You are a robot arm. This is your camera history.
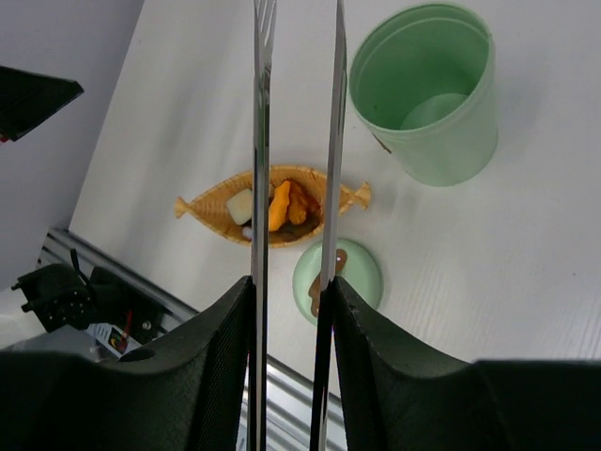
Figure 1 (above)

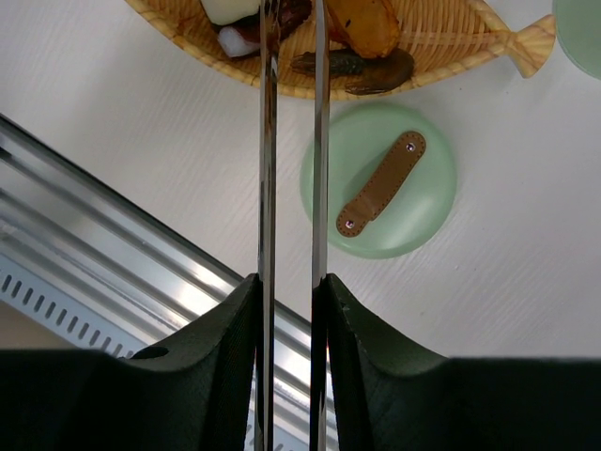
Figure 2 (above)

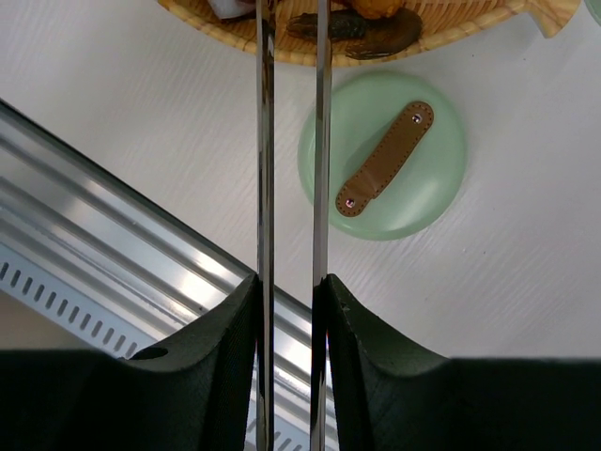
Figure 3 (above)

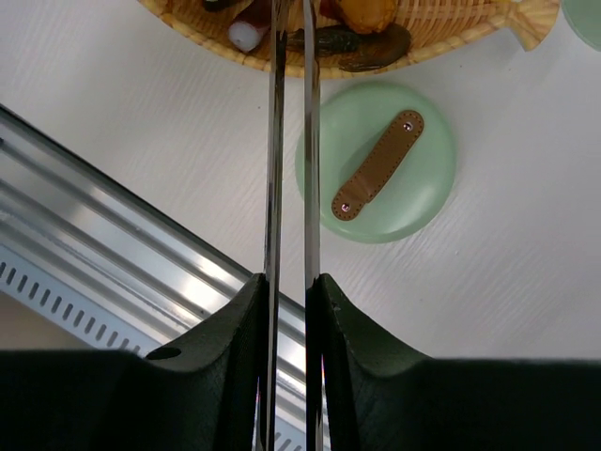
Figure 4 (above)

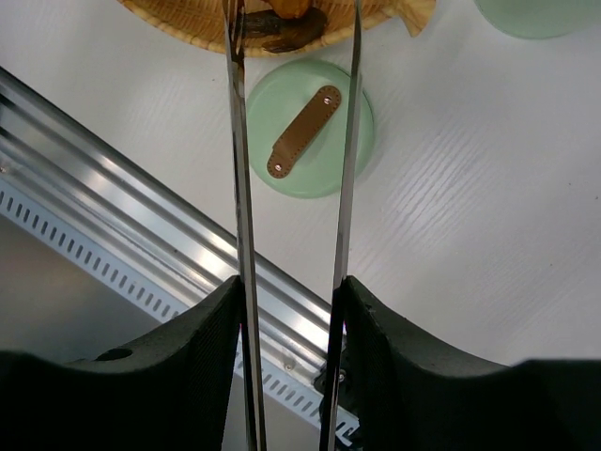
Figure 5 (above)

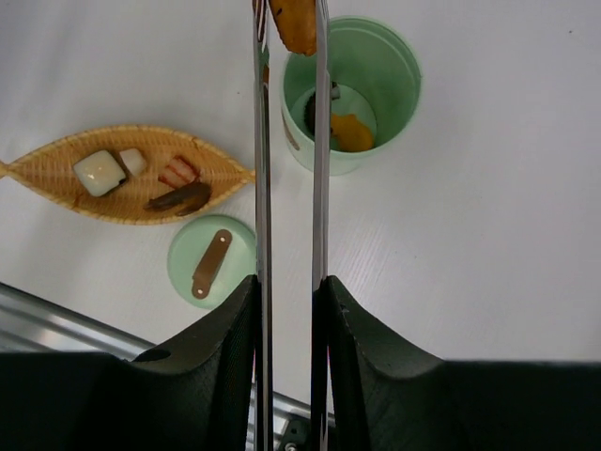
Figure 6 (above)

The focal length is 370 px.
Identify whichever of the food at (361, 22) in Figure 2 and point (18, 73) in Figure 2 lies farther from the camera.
point (18, 73) in Figure 2
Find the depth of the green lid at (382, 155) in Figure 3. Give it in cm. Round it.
21
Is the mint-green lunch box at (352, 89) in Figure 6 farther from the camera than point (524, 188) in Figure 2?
yes
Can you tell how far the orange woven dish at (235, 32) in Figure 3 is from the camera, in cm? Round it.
21
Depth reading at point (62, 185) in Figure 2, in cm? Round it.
29
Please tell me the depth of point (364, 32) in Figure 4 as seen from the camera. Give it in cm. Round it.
21
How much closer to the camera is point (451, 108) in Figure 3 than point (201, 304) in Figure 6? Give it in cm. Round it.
19
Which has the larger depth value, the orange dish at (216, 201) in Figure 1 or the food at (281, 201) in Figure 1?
orange dish
